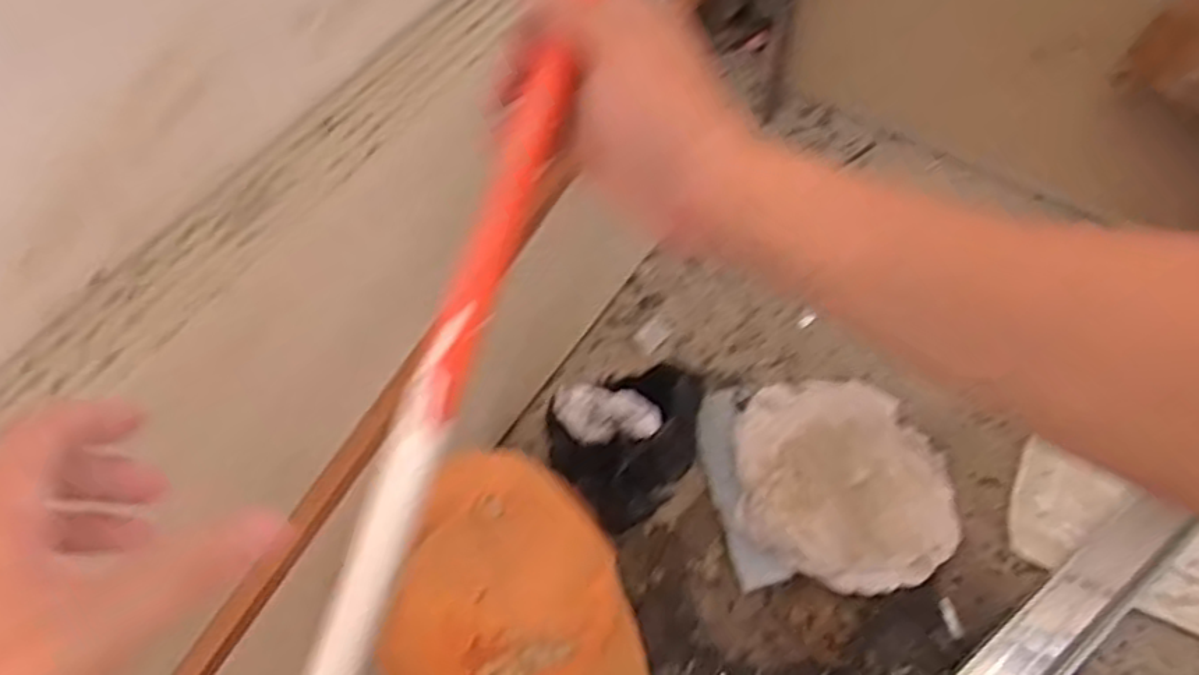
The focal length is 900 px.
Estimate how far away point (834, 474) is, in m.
0.69
